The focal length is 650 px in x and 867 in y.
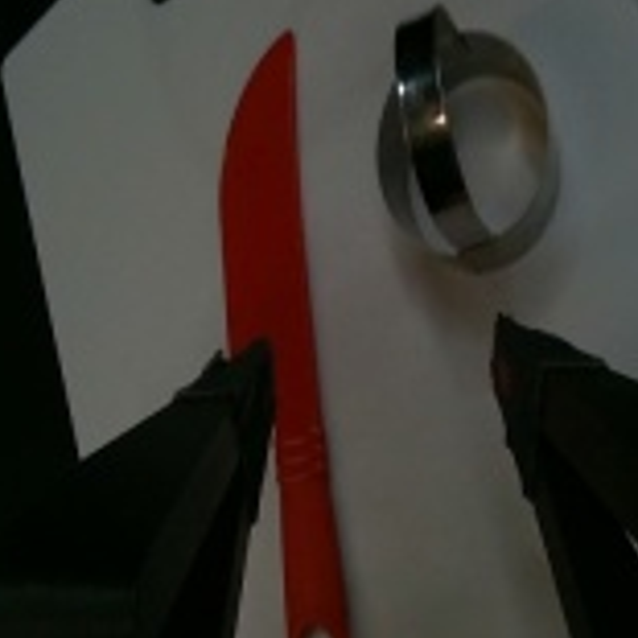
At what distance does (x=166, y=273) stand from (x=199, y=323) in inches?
0.89

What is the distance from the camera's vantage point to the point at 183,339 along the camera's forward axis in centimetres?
25.4

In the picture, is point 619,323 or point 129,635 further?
point 619,323

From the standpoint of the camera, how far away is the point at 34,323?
296 millimetres

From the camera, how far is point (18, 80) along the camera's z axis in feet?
1.02

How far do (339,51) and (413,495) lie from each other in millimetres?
123

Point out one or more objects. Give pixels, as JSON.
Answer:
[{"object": "red knife-shaped utensil", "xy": [273, 269]}, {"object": "pizza cutter", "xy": [471, 142]}]

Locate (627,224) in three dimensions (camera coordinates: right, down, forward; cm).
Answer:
(9.3, -2.1, 18.9)

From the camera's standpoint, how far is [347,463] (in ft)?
0.73

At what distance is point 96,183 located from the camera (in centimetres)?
28.1

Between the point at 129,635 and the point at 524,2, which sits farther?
the point at 524,2

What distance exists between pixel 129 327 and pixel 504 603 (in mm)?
162

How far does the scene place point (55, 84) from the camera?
30.0 centimetres

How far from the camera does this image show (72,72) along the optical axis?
29.6 cm

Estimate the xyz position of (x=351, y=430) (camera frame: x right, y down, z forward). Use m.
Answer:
(0.011, 0.028, 0.222)

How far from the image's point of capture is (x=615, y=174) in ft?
0.63

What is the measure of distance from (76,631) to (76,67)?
0.26 metres

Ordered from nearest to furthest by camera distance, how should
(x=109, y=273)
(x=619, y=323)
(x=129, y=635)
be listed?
(x=129, y=635) → (x=619, y=323) → (x=109, y=273)
